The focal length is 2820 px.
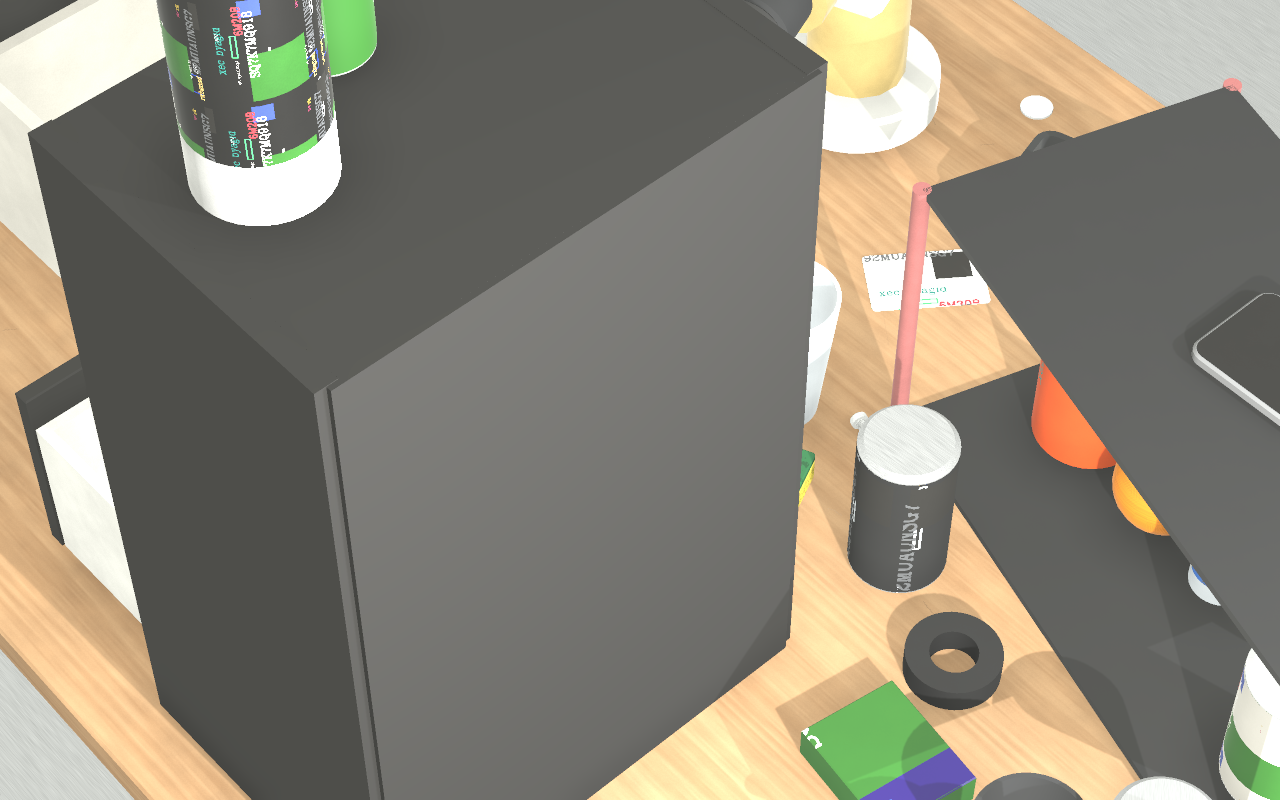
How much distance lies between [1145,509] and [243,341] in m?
0.73

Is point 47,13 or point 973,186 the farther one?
point 973,186

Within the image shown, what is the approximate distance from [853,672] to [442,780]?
32.9 cm

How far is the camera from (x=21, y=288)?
2034 mm

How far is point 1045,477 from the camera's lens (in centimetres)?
191.1

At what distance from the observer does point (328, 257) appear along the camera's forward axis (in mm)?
1358

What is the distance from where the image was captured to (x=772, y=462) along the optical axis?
166.0cm

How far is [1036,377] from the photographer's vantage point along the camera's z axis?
6.461ft

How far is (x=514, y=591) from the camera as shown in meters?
1.53

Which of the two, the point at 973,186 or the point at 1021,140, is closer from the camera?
the point at 973,186

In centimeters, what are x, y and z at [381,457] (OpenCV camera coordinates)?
(-12.5, 2.8, 136.5)

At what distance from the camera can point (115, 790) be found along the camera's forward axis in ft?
9.12

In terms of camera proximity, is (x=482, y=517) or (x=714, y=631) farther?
(x=714, y=631)

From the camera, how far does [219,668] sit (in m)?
1.66

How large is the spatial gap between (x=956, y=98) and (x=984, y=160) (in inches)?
2.72

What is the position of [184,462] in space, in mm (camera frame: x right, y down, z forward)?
(-242, 33, 1501)

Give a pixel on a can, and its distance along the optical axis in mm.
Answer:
[903, 497], 1774 mm

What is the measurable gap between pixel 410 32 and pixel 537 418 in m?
0.21
